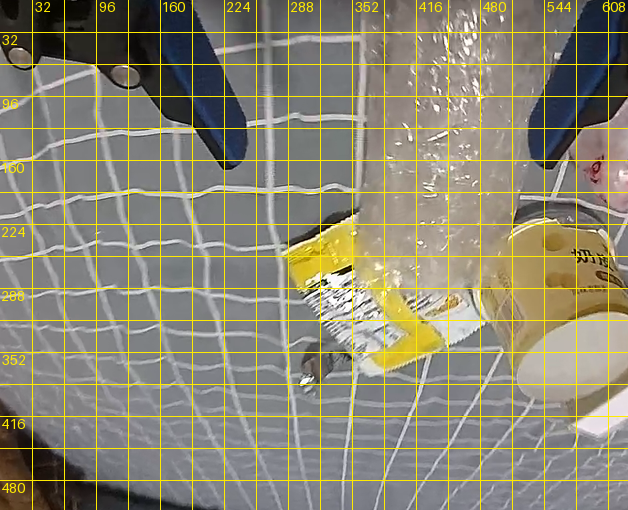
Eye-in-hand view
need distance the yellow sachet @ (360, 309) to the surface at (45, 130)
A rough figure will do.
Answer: ~218 mm
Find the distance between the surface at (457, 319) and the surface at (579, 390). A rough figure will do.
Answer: ~83 mm
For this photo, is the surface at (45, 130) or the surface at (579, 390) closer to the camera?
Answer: the surface at (579, 390)
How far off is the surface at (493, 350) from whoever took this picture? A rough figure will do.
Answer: ~252 mm
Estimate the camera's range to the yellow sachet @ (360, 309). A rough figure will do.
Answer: ~225 mm
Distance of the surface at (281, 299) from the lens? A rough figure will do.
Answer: ~251 mm
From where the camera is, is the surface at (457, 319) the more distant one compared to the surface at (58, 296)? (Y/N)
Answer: N
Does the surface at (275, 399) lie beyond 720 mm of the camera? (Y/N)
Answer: N
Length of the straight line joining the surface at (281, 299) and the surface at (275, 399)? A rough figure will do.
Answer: ~120 mm
